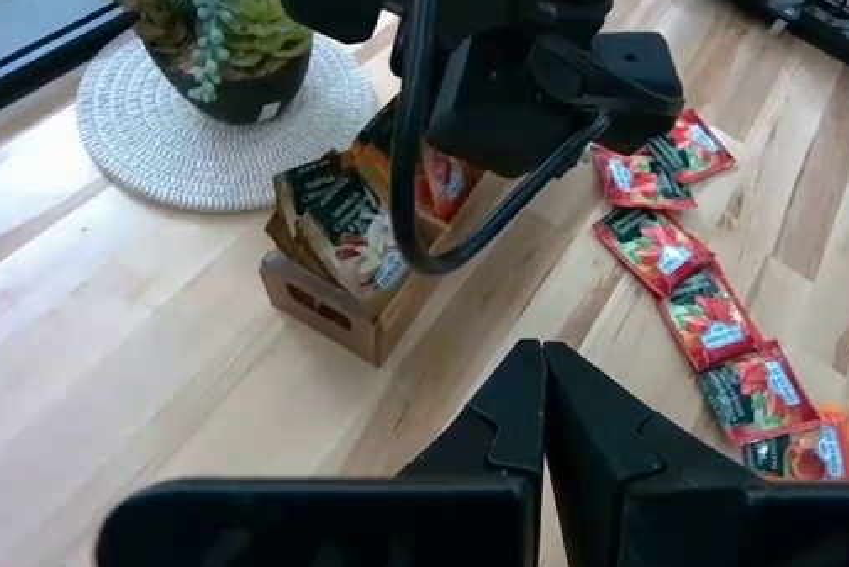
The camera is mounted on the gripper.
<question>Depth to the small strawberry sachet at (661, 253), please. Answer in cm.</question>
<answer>40.1cm.</answer>
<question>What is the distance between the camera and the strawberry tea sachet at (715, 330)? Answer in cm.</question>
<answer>37.9cm.</answer>
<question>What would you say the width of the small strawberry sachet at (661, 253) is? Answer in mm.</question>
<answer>71mm.</answer>
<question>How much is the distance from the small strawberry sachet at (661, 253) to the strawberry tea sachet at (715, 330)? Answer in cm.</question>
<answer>6.7cm.</answer>
